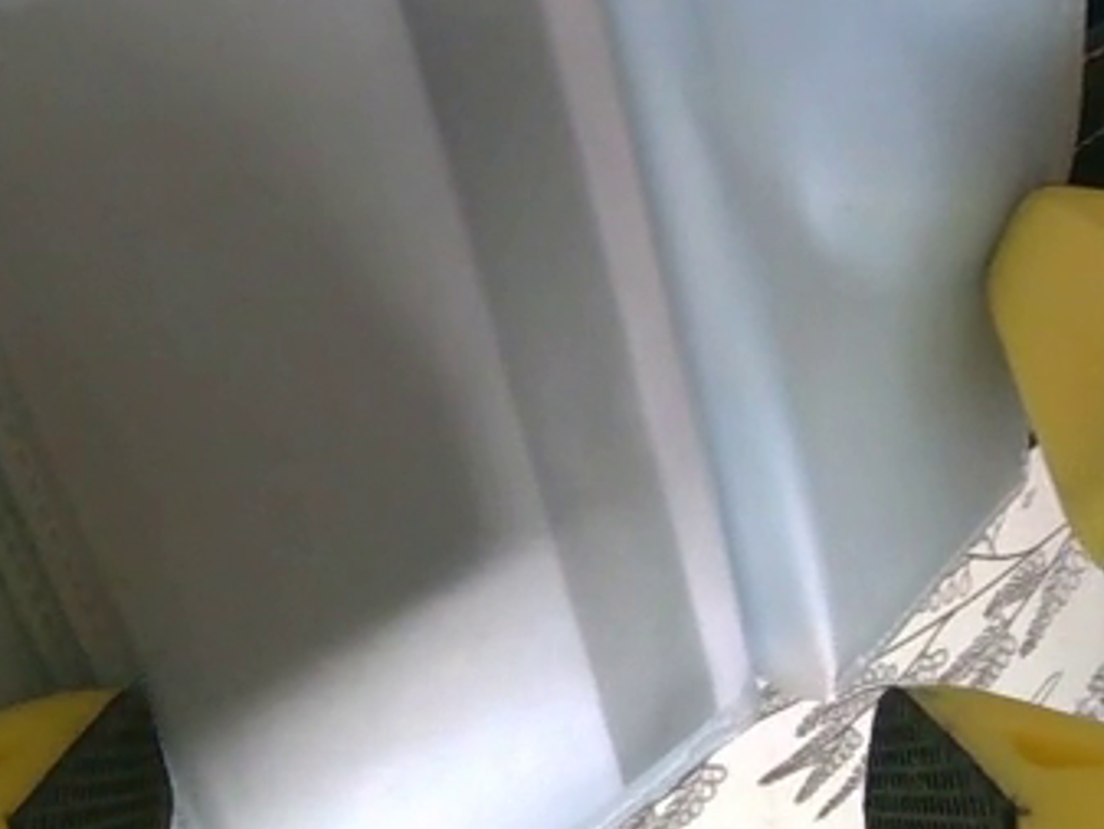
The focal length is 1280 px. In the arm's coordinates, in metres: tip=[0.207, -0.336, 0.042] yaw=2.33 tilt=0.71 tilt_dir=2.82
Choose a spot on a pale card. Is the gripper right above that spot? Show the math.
Pale card: at (250, 542)
Going straight down, the gripper lands at: (399, 673)
Error right in the image ≈ -0.012 m
Error up in the image ≈ 0.015 m
Image right, in the arm's axes = (cos(yaw), sin(yaw)) = (cos(2.33), sin(2.33)) = (-0.688, 0.725)
Image up, in the arm's axes = (-sin(yaw), cos(yaw)) = (-0.725, -0.688)
Move = error right × image right + error up × image up = -0.012 × (-0.688, 0.725) + 0.015 × (-0.725, -0.688) = (-0.003, -0.019) m
Goal = tip + move = (0.207, -0.336) + (-0.003, -0.019) = (0.204, -0.355) m
Distance to move = √((-0.003)² + (-0.019)²) = 0.019 m
Lined up (within 0.02 m)? 0.019 < 0.02, so yes
